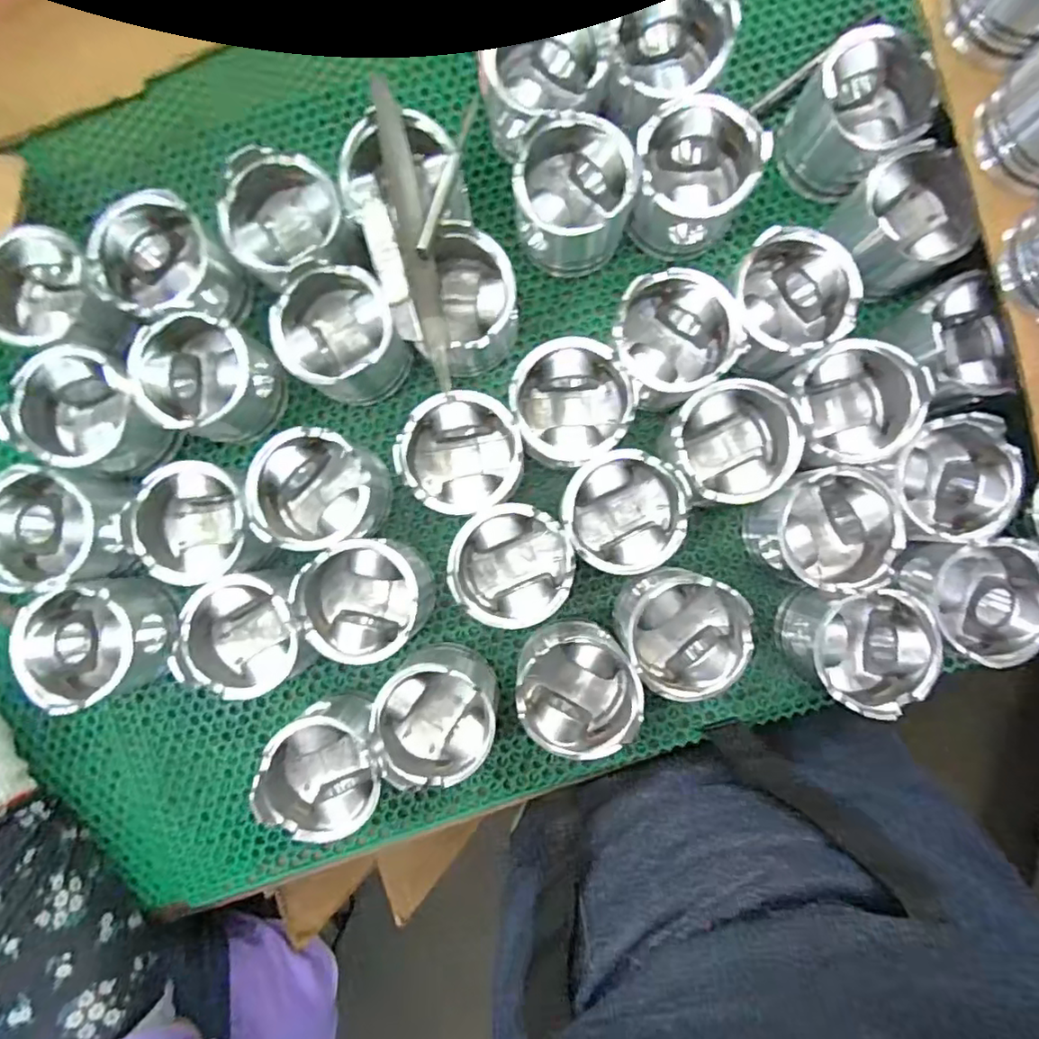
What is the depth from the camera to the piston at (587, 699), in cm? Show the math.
Edge pixels: (579, 621), (580, 761)
True size parallel to the image plane ≈ 11.2 cm
Size in the image = sqrt((580 - 579)^2 + (761 - 621)^2) = 140 px
Focal length ≈ 590 px
Depth = focal length * true size / size in the image = 590 * 11.2 / 140 = 47.2 cm
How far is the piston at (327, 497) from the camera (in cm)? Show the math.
Edge pixels: (244, 489), (393, 489)
True size parallel to the image plane ≈ 12.0 cm
Size in the image = 393 - 244 = 149 px
Depth = focal length * true size / size in the image = 590 * 12.0 / 149 = 47.5 cm
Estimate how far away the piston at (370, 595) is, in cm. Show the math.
Edge pixels: (289, 600), (434, 600)
True size parallel to the image plane ≈ 11.8 cm
Size in the image = 434 - 289 = 145 px
Depth = focal length * true size / size in the image = 590 * 11.8 / 145 = 48.0 cm
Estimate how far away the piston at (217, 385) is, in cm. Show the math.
Edge pixels: (126, 375), (286, 375)
True size parallel to the image plane ≈ 13.0 cm
Size in the image = 286 - 126 = 160 px
Depth = focal length * true size / size in the image = 590 * 13.0 / 160 = 47.9 cm
